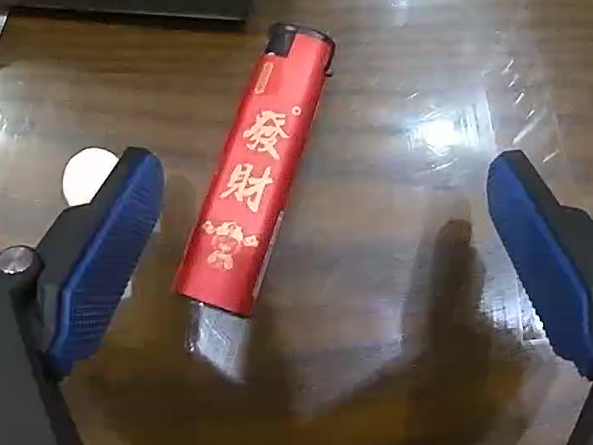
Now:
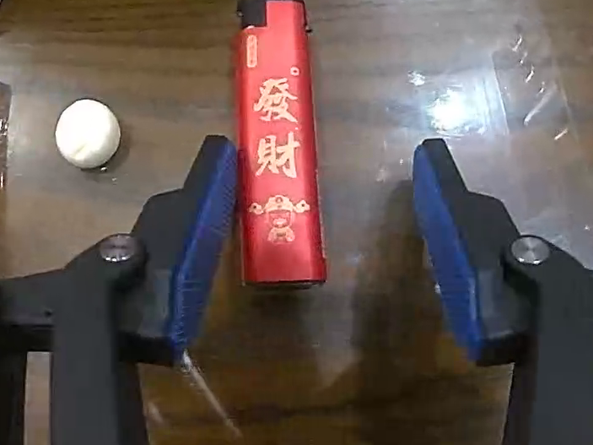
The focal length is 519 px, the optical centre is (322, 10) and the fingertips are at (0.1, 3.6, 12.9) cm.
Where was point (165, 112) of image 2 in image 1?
[173, 161]
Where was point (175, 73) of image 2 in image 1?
[183, 120]
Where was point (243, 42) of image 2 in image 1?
[255, 76]
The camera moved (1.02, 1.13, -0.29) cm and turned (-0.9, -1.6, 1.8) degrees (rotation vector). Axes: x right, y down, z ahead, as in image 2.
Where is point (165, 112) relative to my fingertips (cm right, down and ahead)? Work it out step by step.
In image 1: (173, 161)
Lens distortion: too large to triangulate
Depth by eye ≈ 14.0 cm
Right of the camera ≈ -4.4 cm
Down from the camera ≈ 2.9 cm
From the fingertips = (right, down, depth) - fingertips = (-4.4, 2.9, 14.0) - (0.1, 3.6, 12.9) = (-4.5, -0.7, 1.1) cm
Is that point where the fingertips would close? maybe
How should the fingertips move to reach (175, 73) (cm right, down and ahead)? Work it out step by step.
In image 1: (183, 120)
Lens distortion: small
Without the rotation = (183, 120) rotated by (0.9, 1.6, -1.8) degrees = (202, 115)
Parallax in y = 115 - 73 = 42 px
Pixels from centre = 115 - 10 = 105 px
Depth = (focal length * move down - pixels from centre * move ahead) / parallax = (519 * 1.13 - 105 * (-0.29)) / 42 = (586.47 - (-30.45)) / 42 = 616.92 / 42 = 14.7 cm
Right of the camera = (x - centre x) * depth / focal length = (175 - 322) * 14.7 / 519 = -4.2 cm
Down from the camera = (y - centre y) * depth / focal length = (73 - 10) * 14.7 / 519 = 1.8 cm
From the fingertips = (right, down, depth) - fingertips = (-4.2, 1.8, 14.7) - (0.1, 3.6, 12.9) = (-4.3, -1.8, 1.8) cm
Is that point where the fingertips would close? no
